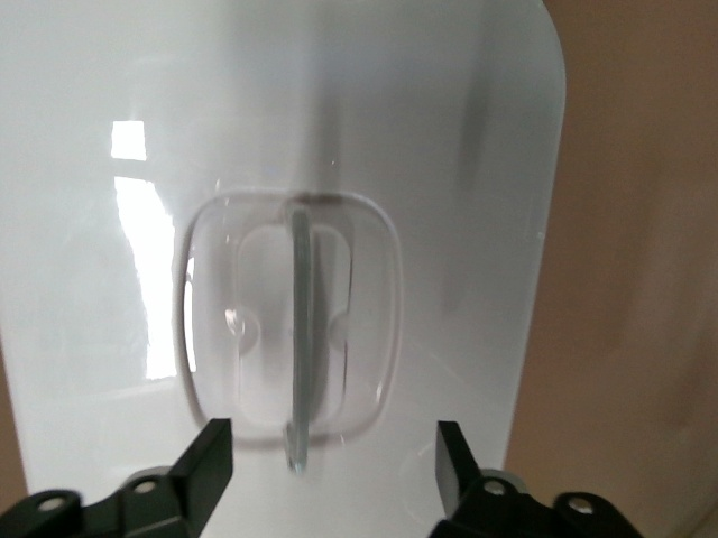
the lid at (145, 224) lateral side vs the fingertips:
left
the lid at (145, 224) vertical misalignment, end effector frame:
up 3.2 in
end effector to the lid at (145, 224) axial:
1.3 in
